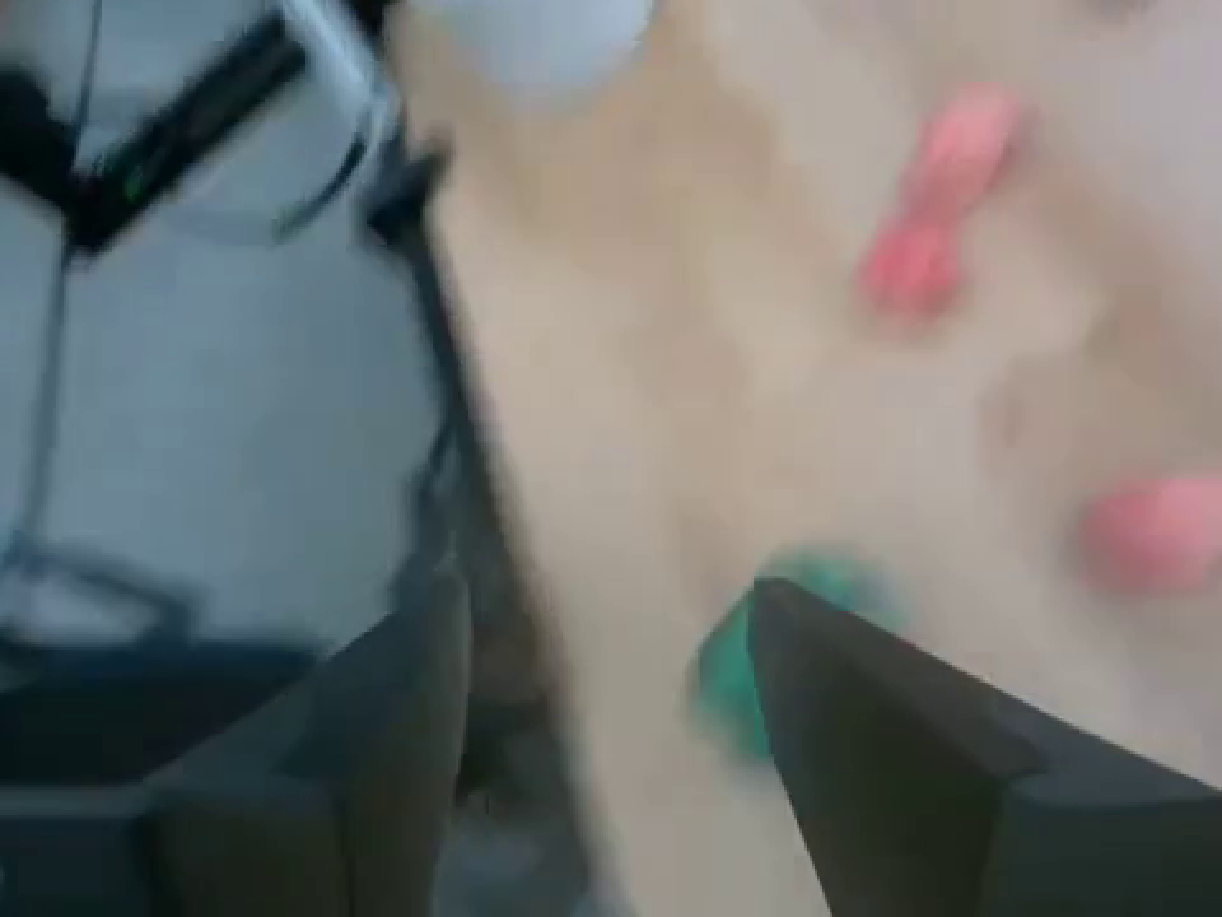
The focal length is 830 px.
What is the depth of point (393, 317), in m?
1.662
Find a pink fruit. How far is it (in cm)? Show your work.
Pixel: (1164, 526)
Edge pixels: (1161, 481), (1173, 589)
Size in the image = √((1173 - 1161)² + (589 - 481)²) = 109 px
Physical size ≈ 2.6 cm
Depth = focal length × physical size / size in the image = 830 × 2.6 / 109 = 19.8 cm
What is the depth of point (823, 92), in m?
0.310
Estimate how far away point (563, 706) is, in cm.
27.4
